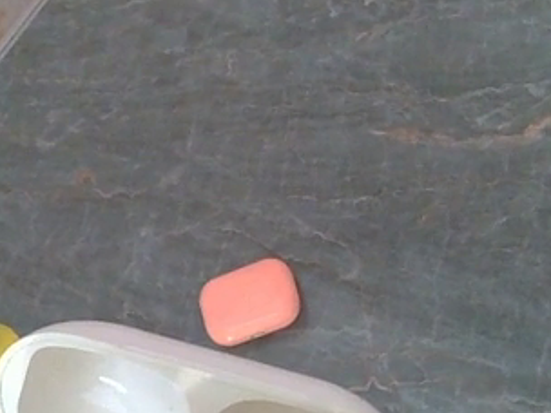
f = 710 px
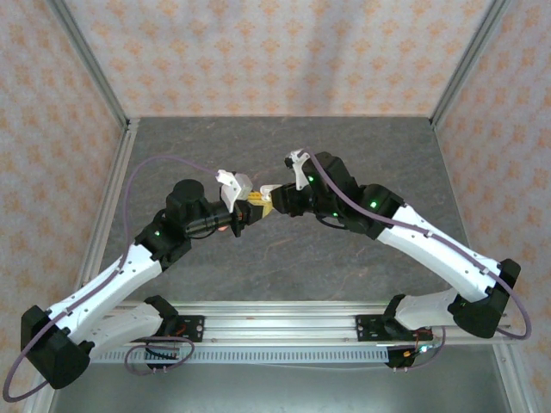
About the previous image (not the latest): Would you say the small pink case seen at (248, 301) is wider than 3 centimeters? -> yes
